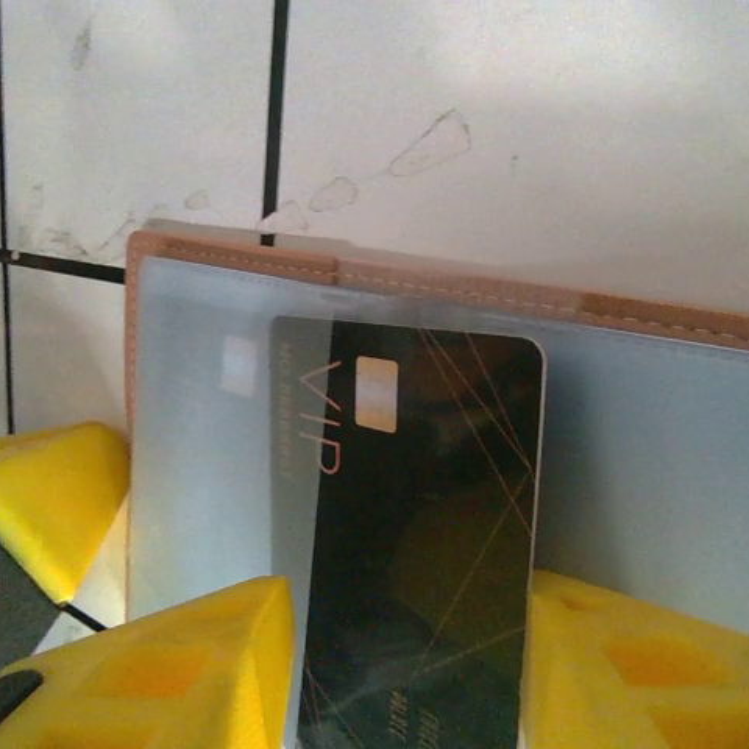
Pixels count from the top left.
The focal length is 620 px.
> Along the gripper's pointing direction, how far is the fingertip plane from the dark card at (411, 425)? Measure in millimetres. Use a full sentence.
To be level with the dark card at (411, 425), the gripper must still advance 10 millimetres.
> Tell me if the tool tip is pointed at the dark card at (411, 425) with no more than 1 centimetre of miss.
No
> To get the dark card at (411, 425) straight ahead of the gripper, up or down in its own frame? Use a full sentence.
In the gripper's own frame, pointing straight at the dark card at (411, 425) requires the gripper to move up.
